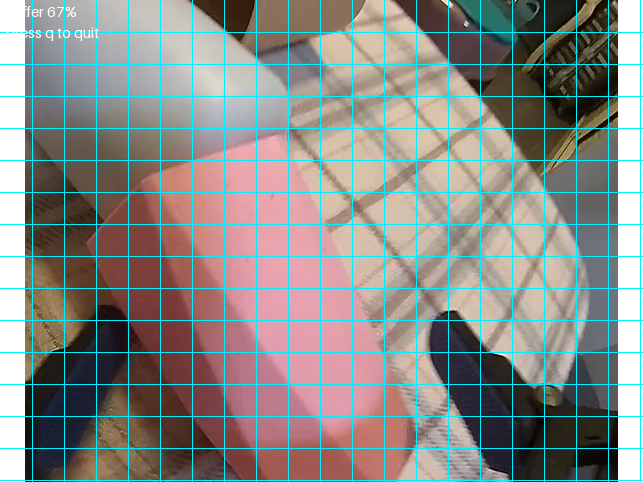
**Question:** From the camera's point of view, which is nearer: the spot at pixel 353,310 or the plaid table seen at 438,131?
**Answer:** The spot at pixel 353,310.

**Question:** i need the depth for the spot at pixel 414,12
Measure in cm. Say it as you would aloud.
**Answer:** Fifty-three centimetres.

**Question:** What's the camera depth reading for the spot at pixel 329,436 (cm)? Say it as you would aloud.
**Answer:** Eight centimetres.

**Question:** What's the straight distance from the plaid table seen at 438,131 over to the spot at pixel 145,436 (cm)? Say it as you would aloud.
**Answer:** Twenty-three centimetres.

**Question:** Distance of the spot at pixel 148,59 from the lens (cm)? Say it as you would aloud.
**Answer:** Eight centimetres.

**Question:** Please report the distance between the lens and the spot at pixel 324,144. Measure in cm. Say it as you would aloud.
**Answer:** Nineteen centimetres.

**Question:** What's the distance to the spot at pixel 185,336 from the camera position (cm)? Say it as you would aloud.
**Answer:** Eight centimetres.

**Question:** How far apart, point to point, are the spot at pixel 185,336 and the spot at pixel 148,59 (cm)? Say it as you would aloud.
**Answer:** Seven centimetres.

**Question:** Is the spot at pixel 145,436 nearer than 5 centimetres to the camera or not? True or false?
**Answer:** False.

